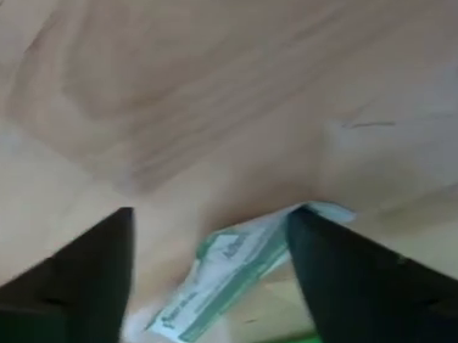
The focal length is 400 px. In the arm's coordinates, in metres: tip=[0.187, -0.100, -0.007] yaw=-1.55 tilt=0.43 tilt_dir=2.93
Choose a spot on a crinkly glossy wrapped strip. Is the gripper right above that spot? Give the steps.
Crinkly glossy wrapped strip: pixel (225, 275)
Where the gripper would land: (210, 219)
Error right in the image ≈ 0.006 m
Error up in the image ≈ -0.024 m
Image right, in the arm's axes = (cos(yaw), sin(yaw)) = (cos(-1.55), sin(-1.55)) = (0.021, -1.000)
Image up, in the arm's axes = (-sin(yaw), cos(yaw)) = (1.000, 0.021)
Move = error right × image right + error up × image up = 0.006 × (0.021, -1.000) + (-0.024) × (1.000, 0.021) = (-0.024, -0.007) m
New position = tip + move = (0.187, -0.100) + (-0.024, -0.007) = (0.163, -0.107) m
Length of the move = √((-0.024)² + (-0.007)²) = 0.025 m
Lined up (within 0.02 m)? 0.025 ≥ 0.02, so no
